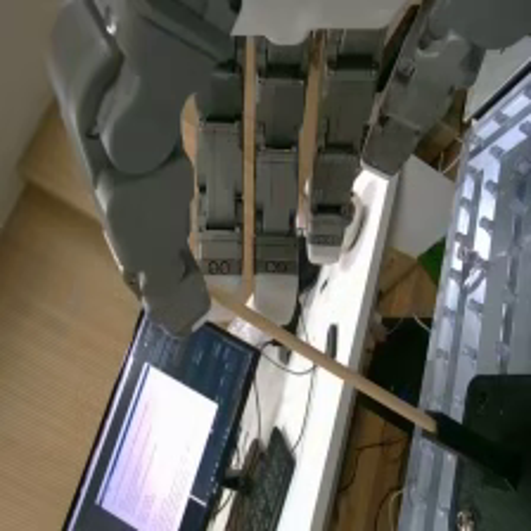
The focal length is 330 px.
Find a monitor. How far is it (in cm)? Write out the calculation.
Position in the image: (162, 451)
Edges: (104, 414), (229, 460)
Apparent span = √((229 − 104)² + (460 − 414)²) = 133 px
Real span ≈ 32.8 cm
Distance from the camera = focal length × real span ÷ apparent span = 330 × 32.8 ÷ 133 = 81.4 cm
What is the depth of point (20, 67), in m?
2.062
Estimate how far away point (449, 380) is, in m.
0.228
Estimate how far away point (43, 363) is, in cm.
229.9
